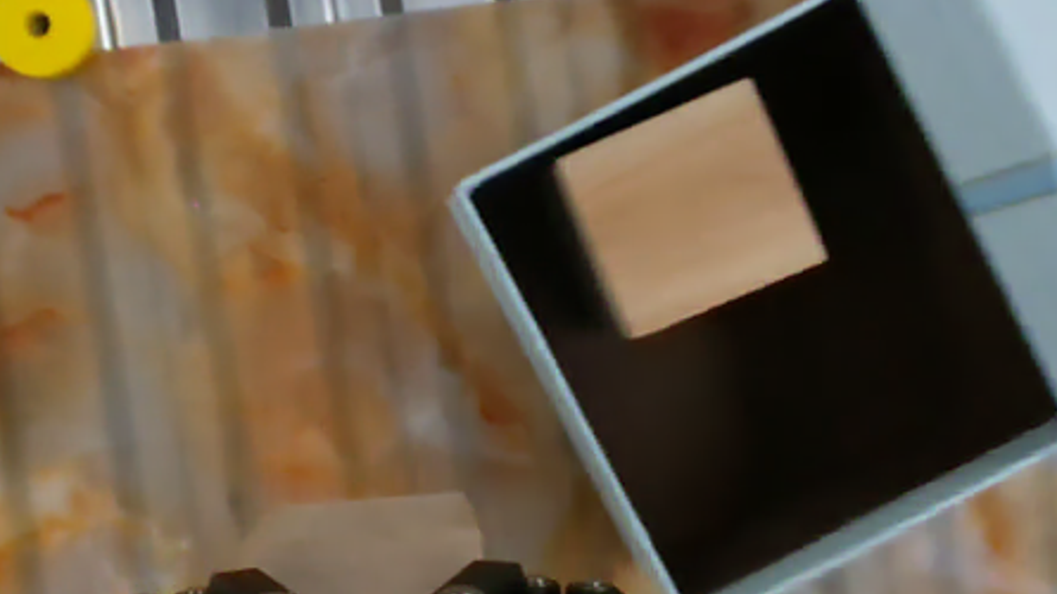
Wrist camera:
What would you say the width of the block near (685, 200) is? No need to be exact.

The real width of the block near (685, 200) is roughly 6 cm.

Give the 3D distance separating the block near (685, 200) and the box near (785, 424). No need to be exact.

From the block near (685, 200) to the box near (785, 424) it is 7 cm.

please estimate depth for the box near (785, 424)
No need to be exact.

The estimated depth of the box near (785, 424) from the camera is 32 cm.

